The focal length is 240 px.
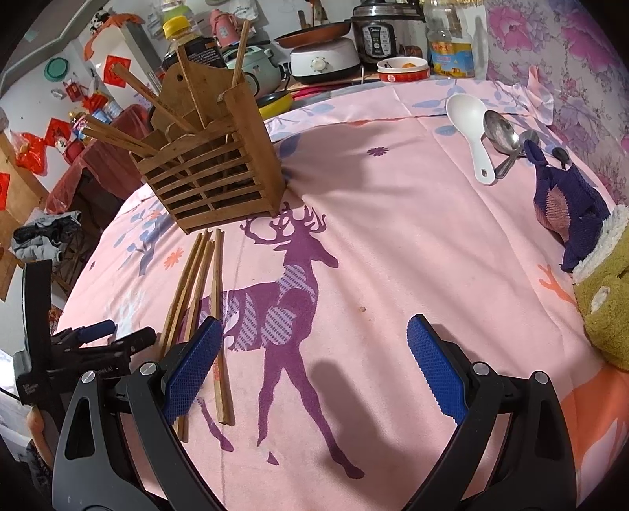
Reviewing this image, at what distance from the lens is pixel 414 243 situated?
171 millimetres

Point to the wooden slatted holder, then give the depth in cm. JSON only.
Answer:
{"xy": [212, 177], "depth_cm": 22.7}

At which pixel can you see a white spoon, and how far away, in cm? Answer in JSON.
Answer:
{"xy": [469, 122], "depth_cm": 24.7}

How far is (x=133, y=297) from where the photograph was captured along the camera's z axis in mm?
239

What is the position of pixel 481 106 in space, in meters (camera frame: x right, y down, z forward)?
(0.238, -0.206, 0.238)

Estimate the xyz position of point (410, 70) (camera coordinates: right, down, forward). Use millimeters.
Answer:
(195, -368, 364)

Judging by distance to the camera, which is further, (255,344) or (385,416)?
(255,344)

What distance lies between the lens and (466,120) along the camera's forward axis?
0.25m

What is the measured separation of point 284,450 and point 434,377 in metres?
0.10

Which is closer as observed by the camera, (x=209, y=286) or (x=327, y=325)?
(x=327, y=325)

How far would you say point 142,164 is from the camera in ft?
0.69

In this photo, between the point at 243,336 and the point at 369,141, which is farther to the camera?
the point at 369,141

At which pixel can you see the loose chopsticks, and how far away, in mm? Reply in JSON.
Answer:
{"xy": [200, 283], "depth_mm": 214}

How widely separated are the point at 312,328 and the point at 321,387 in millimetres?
41

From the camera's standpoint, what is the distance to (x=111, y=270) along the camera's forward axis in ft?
1.00

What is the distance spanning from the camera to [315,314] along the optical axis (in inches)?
6.38

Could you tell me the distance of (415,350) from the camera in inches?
4.09

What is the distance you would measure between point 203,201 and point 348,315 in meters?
0.20

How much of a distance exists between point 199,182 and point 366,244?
18.2cm

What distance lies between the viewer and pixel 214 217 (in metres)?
0.26
